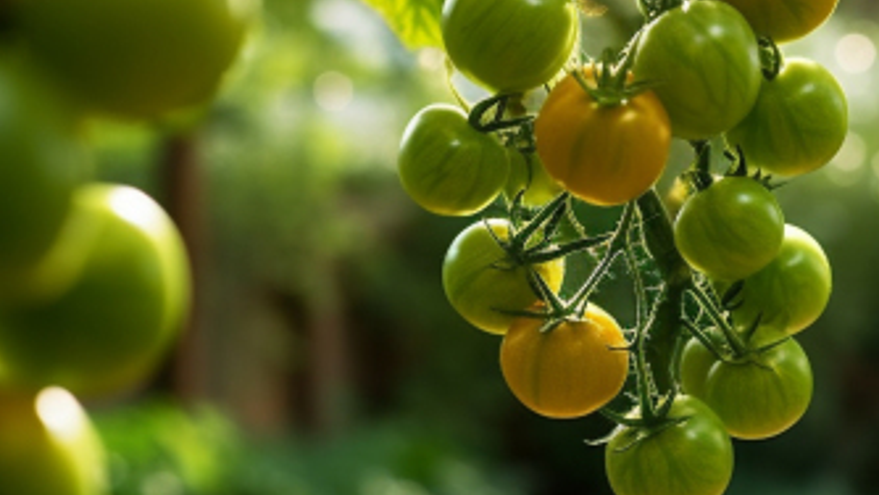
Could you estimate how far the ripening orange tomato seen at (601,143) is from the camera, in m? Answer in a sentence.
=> The ripening orange tomato seen at (601,143) appears at a camera distance of 0.305 m.
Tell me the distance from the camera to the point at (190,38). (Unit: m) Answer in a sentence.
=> Measured from the camera, the point at (190,38) is 0.206 m away.
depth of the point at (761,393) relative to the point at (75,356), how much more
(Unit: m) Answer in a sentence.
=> Compared with the point at (75,356), the point at (761,393) is farther from the lens by 0.128 m.
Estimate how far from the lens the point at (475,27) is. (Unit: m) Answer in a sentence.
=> The depth of the point at (475,27) is 0.311 m.
